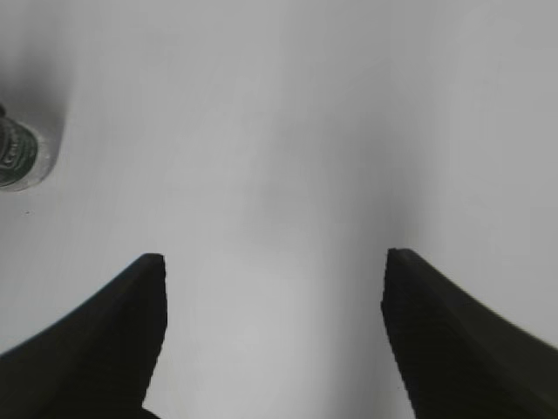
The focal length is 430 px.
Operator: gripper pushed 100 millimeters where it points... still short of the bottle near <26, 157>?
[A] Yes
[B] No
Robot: [A]
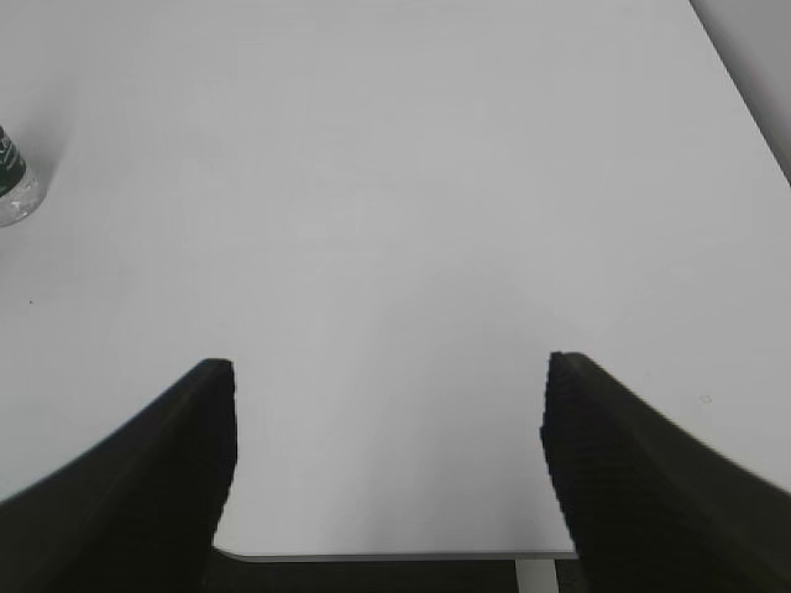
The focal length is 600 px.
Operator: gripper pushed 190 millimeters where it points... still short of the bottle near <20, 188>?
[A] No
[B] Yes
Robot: [B]
